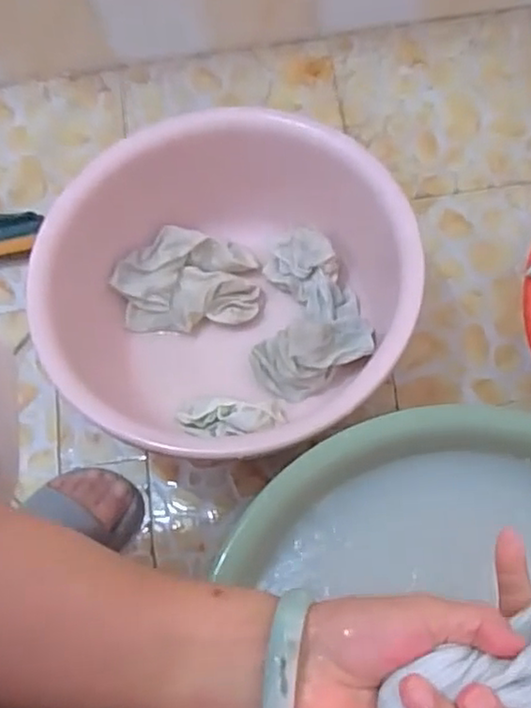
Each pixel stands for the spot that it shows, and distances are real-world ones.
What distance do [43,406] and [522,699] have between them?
2.192ft

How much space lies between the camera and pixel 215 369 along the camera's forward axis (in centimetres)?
80.5

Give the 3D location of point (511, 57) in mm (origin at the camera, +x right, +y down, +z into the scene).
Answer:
(351, -413, 964)

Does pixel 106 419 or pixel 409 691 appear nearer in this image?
pixel 409 691

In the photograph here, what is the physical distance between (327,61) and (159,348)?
0.505 metres

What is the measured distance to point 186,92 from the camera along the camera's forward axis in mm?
995

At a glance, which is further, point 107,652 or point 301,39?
point 301,39

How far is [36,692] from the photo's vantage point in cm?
28.2

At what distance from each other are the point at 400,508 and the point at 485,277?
34.9 centimetres

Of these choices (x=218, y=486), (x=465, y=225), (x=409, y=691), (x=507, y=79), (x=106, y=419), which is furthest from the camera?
(x=507, y=79)

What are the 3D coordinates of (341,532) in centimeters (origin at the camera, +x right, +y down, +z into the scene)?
(7.0, 16.6, 58.8)

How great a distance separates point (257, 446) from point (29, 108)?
2.217 ft

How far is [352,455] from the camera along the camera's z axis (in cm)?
58.6

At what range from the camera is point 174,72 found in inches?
39.62

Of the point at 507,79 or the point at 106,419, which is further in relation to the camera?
the point at 507,79

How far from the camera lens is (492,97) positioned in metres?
0.934

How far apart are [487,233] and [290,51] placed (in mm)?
416

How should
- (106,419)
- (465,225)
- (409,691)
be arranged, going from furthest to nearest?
(465,225) → (106,419) → (409,691)

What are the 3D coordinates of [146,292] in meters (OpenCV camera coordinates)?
(-0.142, -0.070, 0.826)

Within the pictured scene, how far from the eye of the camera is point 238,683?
0.289 metres

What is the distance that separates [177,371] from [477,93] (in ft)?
1.855

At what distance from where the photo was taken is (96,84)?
1.013 m

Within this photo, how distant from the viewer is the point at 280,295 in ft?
2.732
